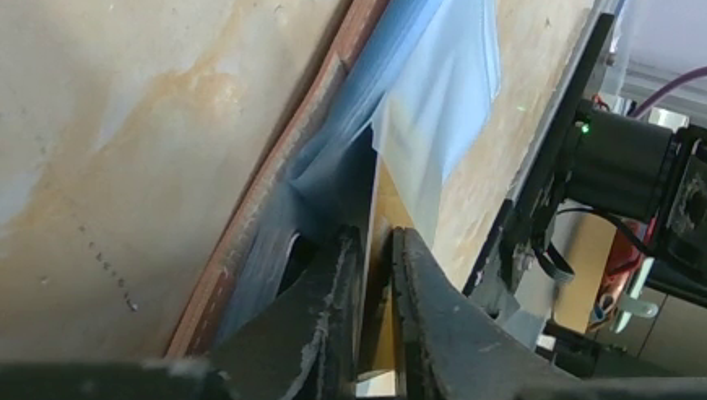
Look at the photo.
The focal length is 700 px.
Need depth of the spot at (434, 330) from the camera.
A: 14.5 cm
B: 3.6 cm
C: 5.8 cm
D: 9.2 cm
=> D
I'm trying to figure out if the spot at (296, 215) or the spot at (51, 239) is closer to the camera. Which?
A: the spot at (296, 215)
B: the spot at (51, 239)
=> B
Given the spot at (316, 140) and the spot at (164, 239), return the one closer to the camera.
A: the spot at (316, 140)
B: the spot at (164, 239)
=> B
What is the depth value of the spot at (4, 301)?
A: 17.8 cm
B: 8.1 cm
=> B
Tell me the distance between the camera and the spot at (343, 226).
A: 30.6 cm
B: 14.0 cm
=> B
